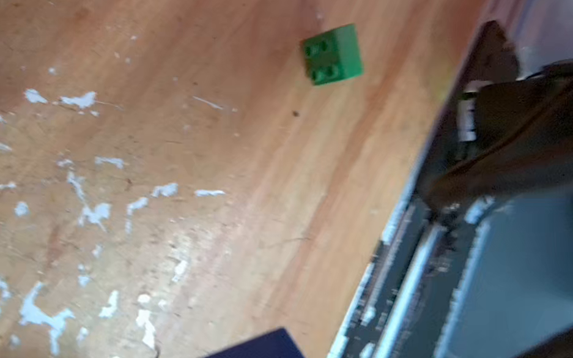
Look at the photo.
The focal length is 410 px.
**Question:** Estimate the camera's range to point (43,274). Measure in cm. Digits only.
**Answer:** 19.2

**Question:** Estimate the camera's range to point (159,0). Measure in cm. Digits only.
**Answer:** 22.4

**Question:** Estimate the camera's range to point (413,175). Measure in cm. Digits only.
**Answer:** 37.0

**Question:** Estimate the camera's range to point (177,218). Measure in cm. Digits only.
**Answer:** 23.5

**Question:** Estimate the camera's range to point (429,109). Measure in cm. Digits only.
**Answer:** 38.2

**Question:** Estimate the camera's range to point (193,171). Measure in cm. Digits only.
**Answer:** 24.1

